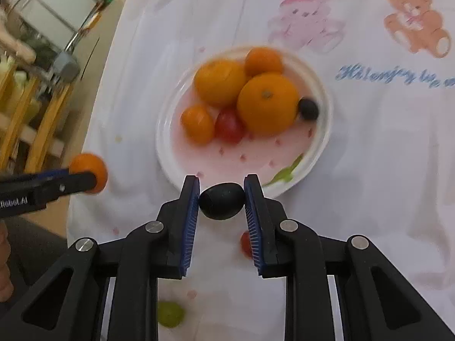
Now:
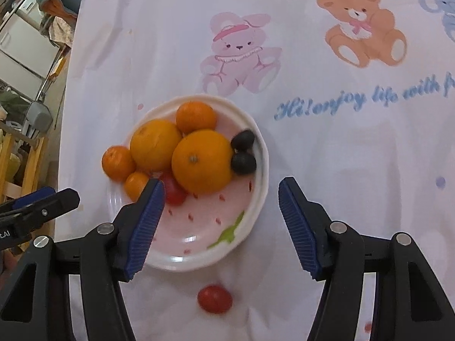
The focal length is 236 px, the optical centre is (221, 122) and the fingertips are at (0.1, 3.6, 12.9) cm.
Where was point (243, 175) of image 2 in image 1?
[306, 120]
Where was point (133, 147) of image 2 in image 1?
[199, 79]
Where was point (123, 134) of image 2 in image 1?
[180, 72]
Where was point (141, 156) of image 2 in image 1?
[207, 88]
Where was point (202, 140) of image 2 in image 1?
[273, 81]
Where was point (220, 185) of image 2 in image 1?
[283, 125]
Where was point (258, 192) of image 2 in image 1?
[319, 138]
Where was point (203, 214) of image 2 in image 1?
[256, 156]
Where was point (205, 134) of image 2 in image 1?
[275, 77]
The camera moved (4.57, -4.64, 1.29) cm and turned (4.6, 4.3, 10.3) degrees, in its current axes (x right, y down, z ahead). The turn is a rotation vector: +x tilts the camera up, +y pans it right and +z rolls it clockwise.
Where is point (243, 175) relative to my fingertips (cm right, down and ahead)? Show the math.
Same point in image 1: (306, 120)
Lens distortion: small
With the camera's turn undone = (306, 120) rotated by (-4.6, -4.3, -10.3) degrees = (287, 125)
Shift in y = 125 - 175 = -50 px
Pixels from centre = 125 - 122 = 3 px
Depth = (focal length · move down - pixels from centre · move ahead) / shift = (236 · (-4.64) - 3 · 1.29) / (-50) = (-1095.04 - 3.87) / (-50) = -1098.91 / (-50) = 22.0 cm
Right of the camera = (x - centre x) · depth / focal length = (243 - 221) · 22.0 / 236 = 2.1 cm
Down from the camera = (y - centre y) · depth / focal length = (175 - 122) · 22.0 / 236 = 4.9 cm
Offset = (right, down, depth) - fingertips = (2.1, 4.9, 22.0) - (0.1, 3.6, 12.9) = (2.0, 1.3, 9.1) cm
Between the fingers? no
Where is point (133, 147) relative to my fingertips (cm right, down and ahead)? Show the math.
Same point in image 1: (199, 79)
Lens distortion: too large to triangulate
Estimated depth ≈ 24.6 cm
Right of the camera ≈ -9.7 cm
Down from the camera ≈ 2.8 cm
Offset = (right, down, depth) - fingertips = (-9.7, 2.8, 24.6) - (0.1, 3.6, 12.9) = (-9.8, -0.8, 11.7) cm
Between the fingers? no
